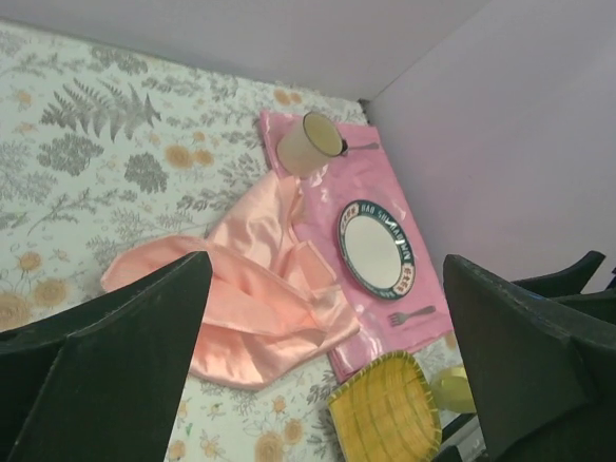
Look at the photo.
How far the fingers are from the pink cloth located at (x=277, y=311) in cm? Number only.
41.9
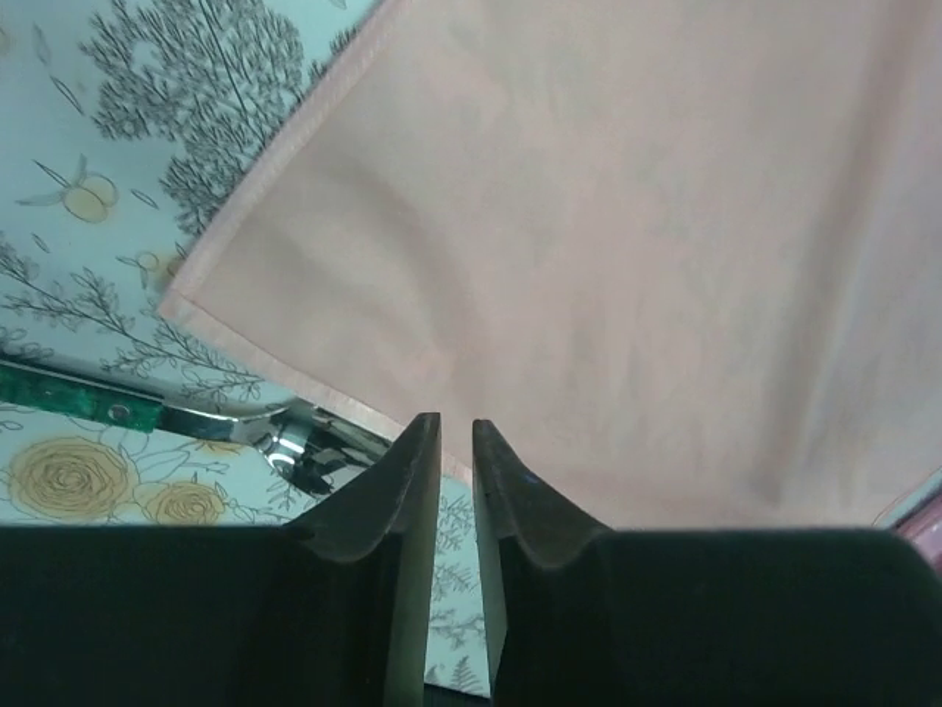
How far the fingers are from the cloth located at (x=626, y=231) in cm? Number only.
12.4
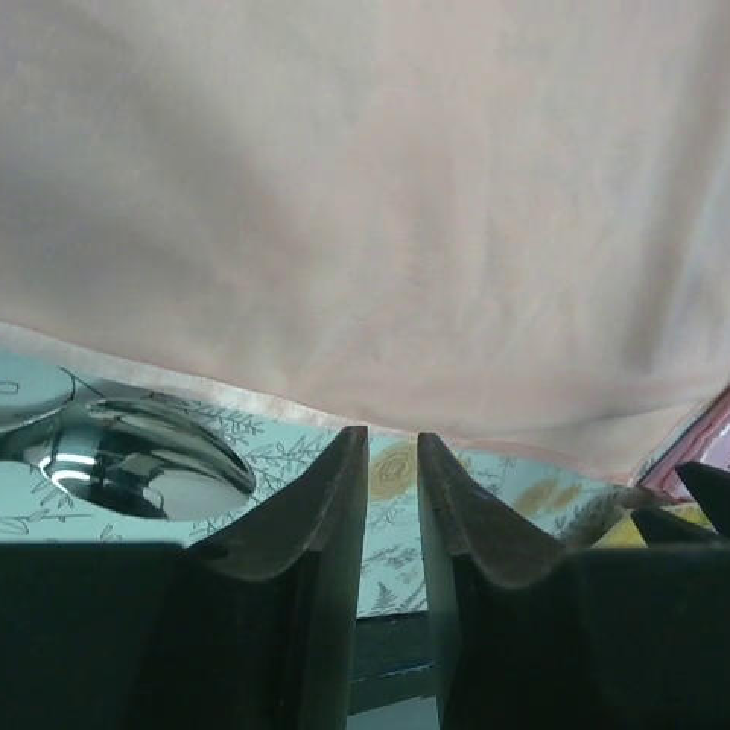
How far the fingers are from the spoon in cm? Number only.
7.5
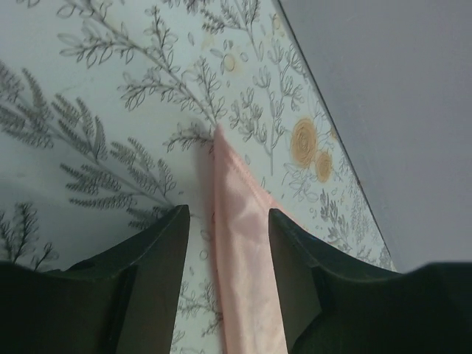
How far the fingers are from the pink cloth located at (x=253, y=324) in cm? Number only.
9.9
